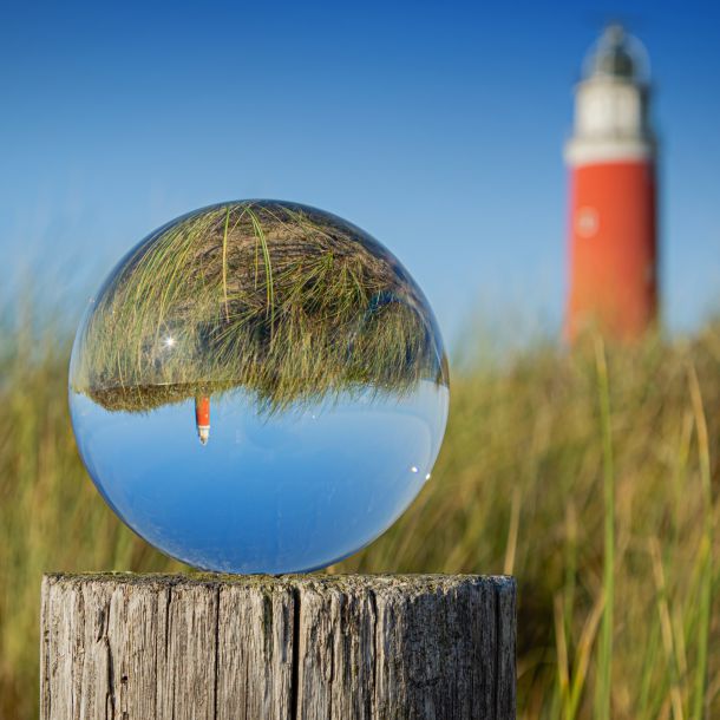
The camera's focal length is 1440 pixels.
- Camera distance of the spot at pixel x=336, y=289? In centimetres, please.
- approx. 31 cm
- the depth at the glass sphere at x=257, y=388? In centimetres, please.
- approx. 30 cm
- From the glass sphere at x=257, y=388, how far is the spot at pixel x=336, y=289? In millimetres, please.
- approx. 28 mm
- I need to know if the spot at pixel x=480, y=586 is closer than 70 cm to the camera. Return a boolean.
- true
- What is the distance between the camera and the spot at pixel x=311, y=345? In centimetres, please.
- approx. 30 cm
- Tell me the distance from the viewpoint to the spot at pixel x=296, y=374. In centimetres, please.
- approx. 30 cm
